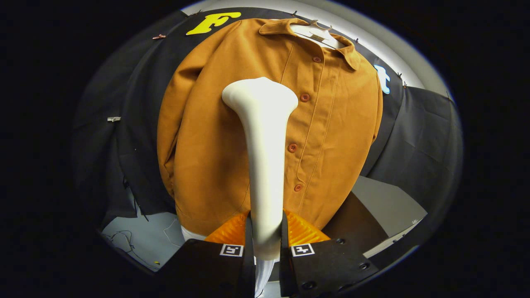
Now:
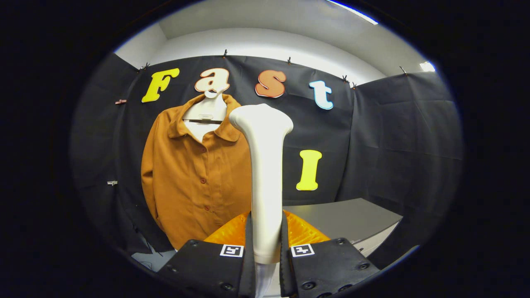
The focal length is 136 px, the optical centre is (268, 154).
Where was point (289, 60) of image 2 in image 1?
[356, 40]
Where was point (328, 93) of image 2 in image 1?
[387, 80]
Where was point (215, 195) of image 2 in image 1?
[315, 127]
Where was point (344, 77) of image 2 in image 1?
[399, 74]
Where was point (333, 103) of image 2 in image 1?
[390, 90]
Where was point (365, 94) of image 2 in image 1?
[414, 96]
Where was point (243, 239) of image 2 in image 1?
on the gripper
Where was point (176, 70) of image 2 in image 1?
[237, 13]
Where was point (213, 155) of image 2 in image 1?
[328, 71]
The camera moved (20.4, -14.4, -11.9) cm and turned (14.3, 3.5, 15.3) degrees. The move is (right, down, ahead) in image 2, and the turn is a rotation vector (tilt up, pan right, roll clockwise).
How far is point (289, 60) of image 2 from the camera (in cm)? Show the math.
Match in image 1: (356, 40)
Lens distortion: too large to triangulate
Depth by eye ≈ 81.7 cm
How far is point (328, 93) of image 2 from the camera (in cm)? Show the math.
Match in image 1: (387, 80)
Lens distortion: too large to triangulate
Depth by eye ≈ 85.3 cm
